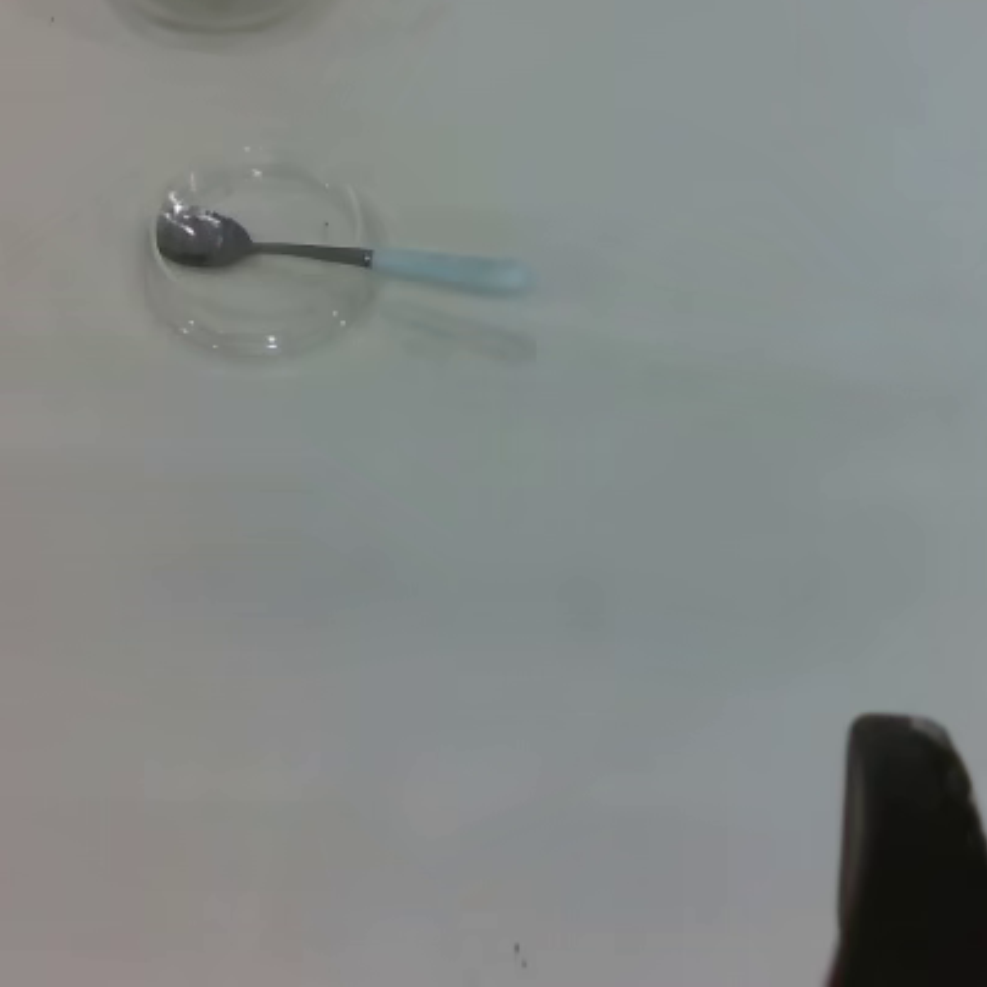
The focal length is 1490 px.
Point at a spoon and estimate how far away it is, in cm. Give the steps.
Pixel: (199, 238)
Opposite edges: (158, 233), (529, 286)
Size in the image = sqrt((529 - 158)^2 + (286 - 233)^2) = 375 px
Real size: about 13.8 cm
Depth = focal length * real size / size in the image = 1490 * 13.8 / 375 = 54.8 cm
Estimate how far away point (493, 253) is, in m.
0.57
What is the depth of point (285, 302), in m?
0.55
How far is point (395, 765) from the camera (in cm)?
46.4
